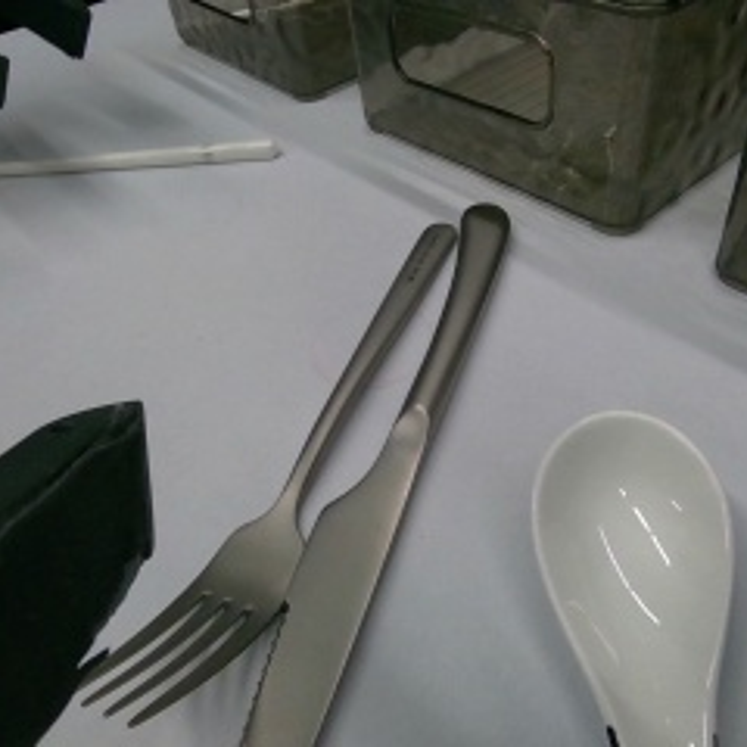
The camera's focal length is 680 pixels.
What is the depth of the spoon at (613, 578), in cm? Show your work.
Physical size: about 3.8 cm
Edges: (543, 578), (732, 578)
Size in pixels = 732 - 543 = 189 px
Distance = focal length * physical size / size in pixels = 680 * 3.8 / 189 = 13.7 cm
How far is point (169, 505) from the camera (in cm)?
18.1
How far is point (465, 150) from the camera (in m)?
0.27
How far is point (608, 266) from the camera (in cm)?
22.8
